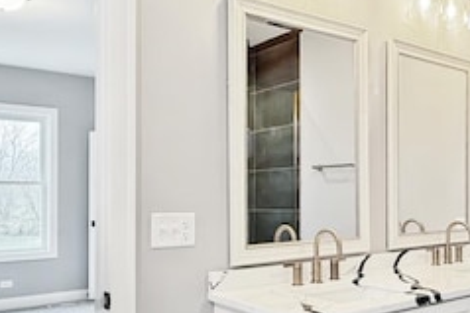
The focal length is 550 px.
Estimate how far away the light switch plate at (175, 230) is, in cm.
188.9
